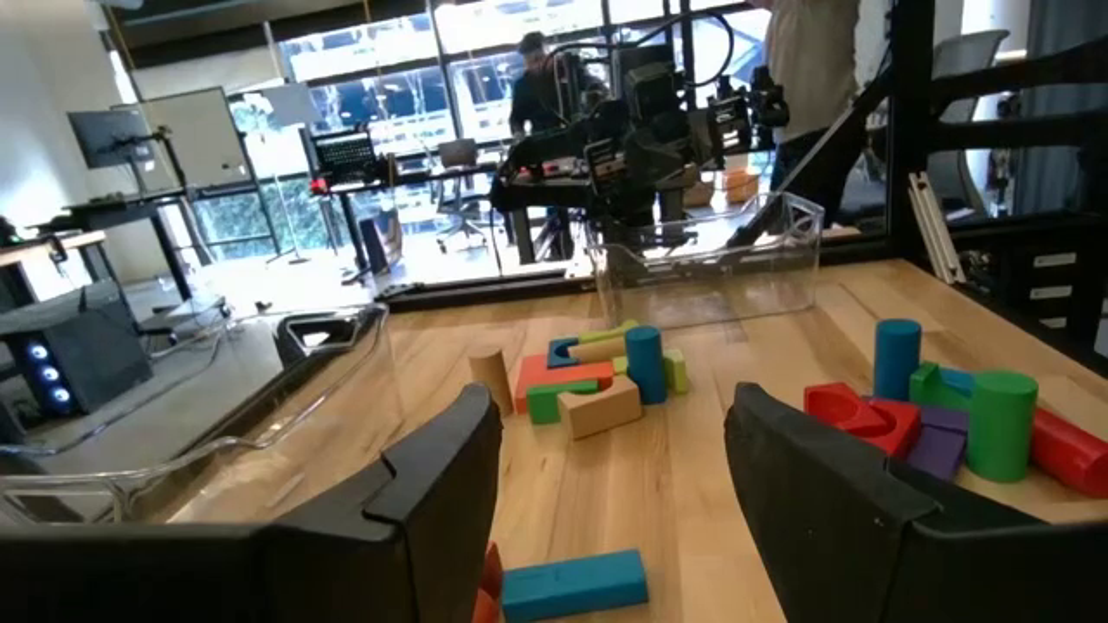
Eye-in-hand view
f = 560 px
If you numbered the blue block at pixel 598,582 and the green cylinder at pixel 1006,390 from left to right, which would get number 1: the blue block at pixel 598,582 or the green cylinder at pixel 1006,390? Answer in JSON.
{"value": "the blue block"}
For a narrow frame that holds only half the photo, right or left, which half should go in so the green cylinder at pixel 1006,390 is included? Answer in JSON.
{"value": "right"}
